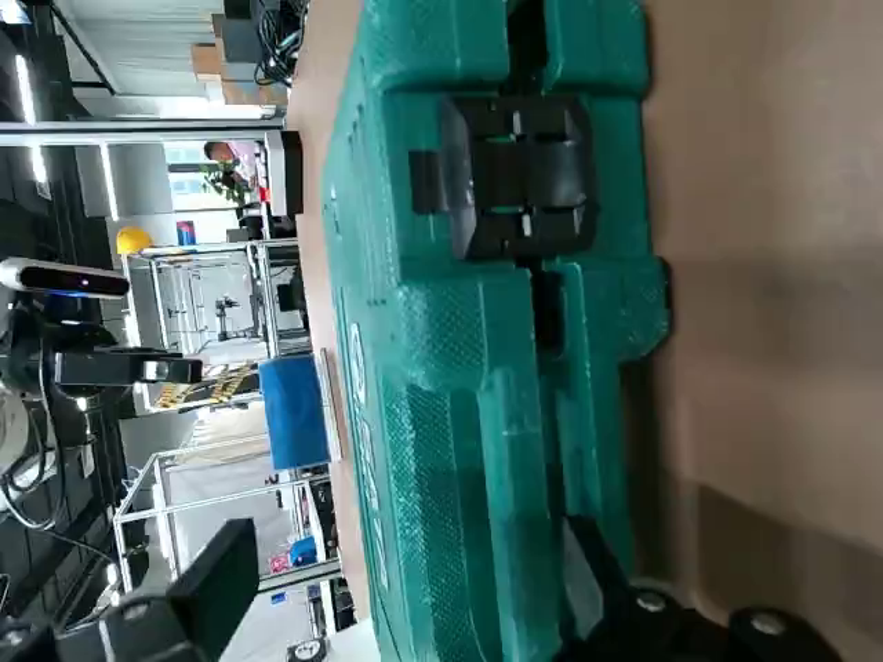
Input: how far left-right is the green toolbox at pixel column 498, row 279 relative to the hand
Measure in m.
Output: right 0.024 m
